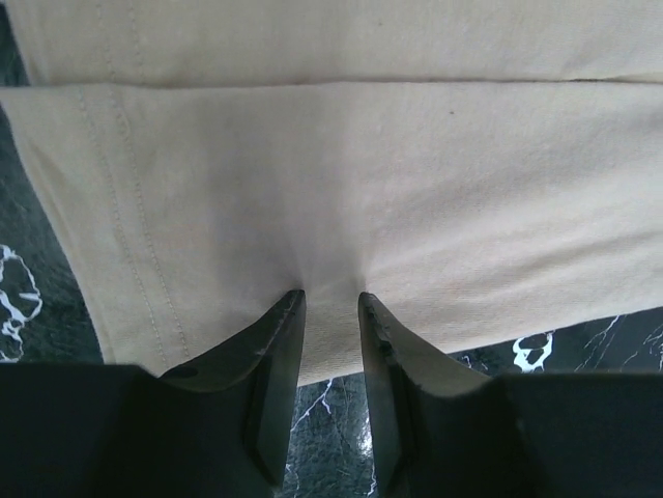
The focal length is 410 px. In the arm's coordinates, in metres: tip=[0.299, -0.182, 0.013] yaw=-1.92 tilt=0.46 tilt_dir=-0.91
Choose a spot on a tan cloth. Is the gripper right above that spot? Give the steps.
Tan cloth: pixel (495, 208)
Going straight down, the gripper lands at: (322, 292)
Error right in the image ≈ 0.067 m
Error up in the image ≈ 0.031 m
Image right, in the arm's axes = (cos(yaw), sin(yaw)) = (cos(-1.92), sin(-1.92)) = (-0.342, -0.940)
Image up, in the arm's axes = (-sin(yaw), cos(yaw)) = (0.940, -0.342)
Move = error right × image right + error up × image up = 0.067 × (-0.342, -0.940) + 0.031 × (0.940, -0.342) = (0.006, -0.074) m
Target = tip + move = (0.299, -0.182) + (0.006, -0.074) = (0.305, -0.256) m
Length of the move = √(0.006² + (-0.074)²) = 0.074 m
Lined up (within 0.02 m)? 0.074 ≥ 0.02, so no
